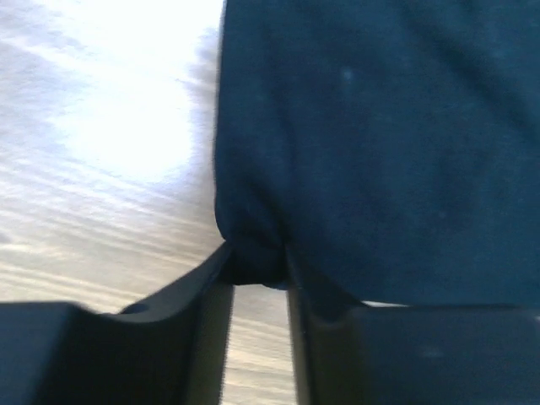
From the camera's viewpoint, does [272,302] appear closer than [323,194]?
No

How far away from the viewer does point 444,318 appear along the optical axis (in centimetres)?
3.3

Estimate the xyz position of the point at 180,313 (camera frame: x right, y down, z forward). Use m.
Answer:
(-0.019, 0.022, 0.068)

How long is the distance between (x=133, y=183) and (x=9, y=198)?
0.171ft

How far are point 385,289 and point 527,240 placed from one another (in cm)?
7.4

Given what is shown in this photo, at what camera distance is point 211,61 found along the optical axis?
0.393 feet

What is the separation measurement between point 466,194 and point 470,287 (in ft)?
0.18

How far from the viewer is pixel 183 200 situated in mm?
142

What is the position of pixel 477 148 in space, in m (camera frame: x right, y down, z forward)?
(0.087, -0.025, 0.139)

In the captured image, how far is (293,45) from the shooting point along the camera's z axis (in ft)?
0.39

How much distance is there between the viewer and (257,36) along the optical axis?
0.12 m

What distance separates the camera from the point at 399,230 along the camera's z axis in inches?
5.96

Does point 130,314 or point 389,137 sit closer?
point 130,314

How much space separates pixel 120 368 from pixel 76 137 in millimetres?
112

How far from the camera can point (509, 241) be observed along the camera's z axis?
16.0 centimetres

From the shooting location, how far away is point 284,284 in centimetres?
16.0

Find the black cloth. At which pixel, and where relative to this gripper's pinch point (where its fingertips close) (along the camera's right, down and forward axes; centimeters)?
[380, 152], offset (5.0, -3.9, -1.3)

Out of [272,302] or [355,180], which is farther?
[272,302]
